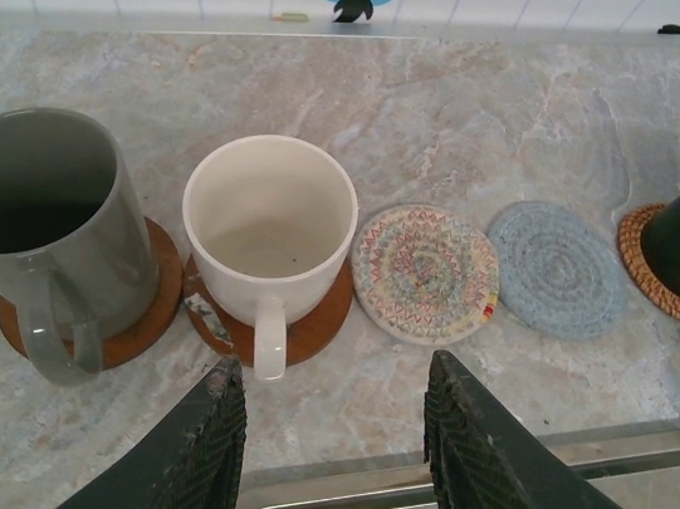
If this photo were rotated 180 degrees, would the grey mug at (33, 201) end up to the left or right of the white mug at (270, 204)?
right

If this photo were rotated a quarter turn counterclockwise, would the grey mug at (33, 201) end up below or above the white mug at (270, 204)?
below

